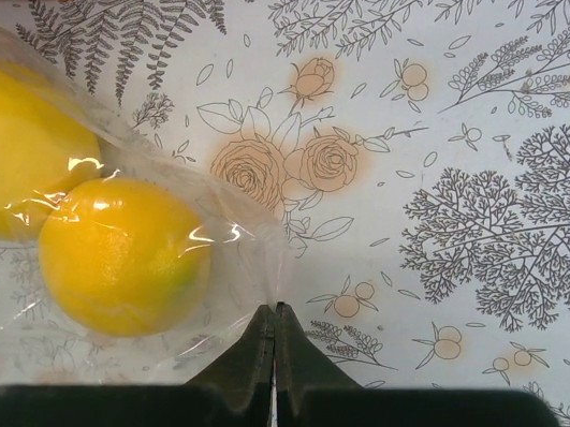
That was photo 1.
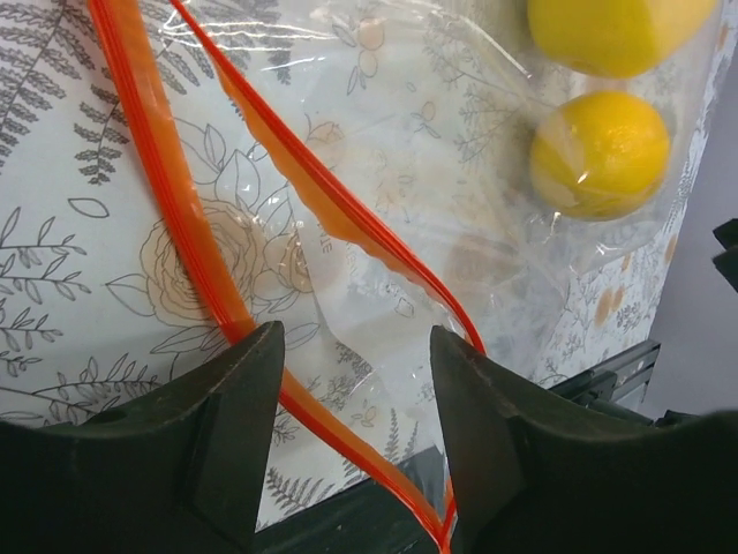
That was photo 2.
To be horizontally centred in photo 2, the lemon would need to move left.
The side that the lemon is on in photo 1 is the left.
